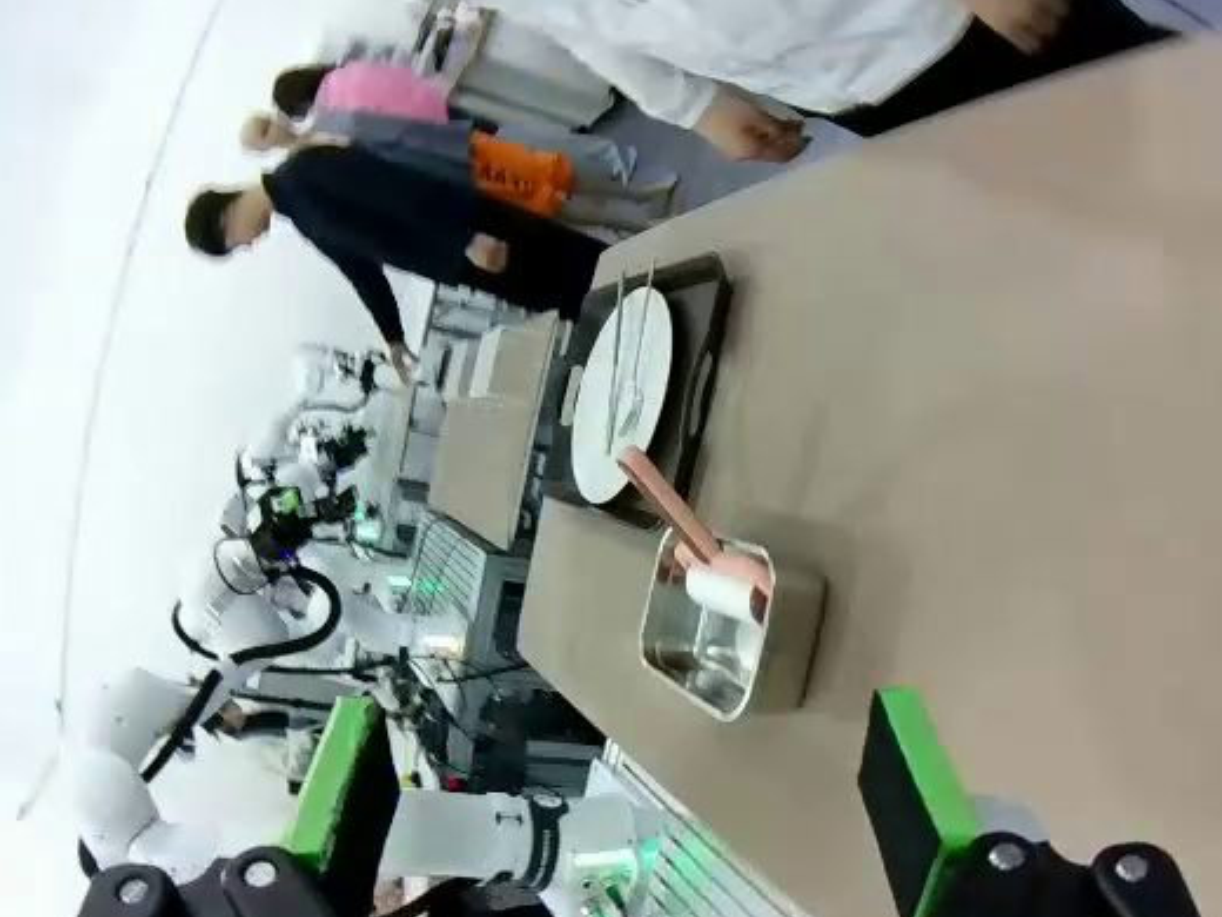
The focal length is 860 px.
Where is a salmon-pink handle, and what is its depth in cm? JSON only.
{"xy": [633, 459], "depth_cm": 61.3}
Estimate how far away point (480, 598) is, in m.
2.078
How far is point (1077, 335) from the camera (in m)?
0.441
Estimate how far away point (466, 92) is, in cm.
424.8
